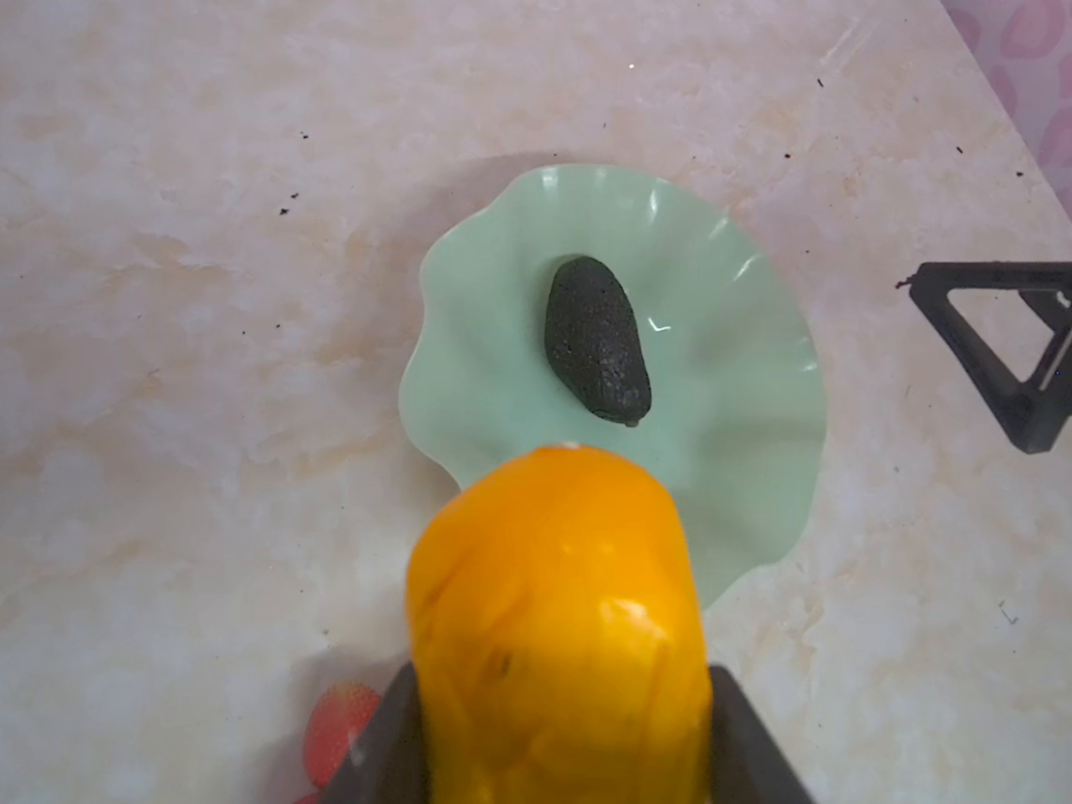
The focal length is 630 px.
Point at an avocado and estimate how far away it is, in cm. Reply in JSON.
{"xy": [594, 335], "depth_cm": 33.4}
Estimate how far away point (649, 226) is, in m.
0.374
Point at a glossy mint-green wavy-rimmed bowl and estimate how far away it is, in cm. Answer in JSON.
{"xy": [726, 441], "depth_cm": 36.4}
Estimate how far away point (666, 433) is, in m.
0.374
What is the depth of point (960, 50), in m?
0.632
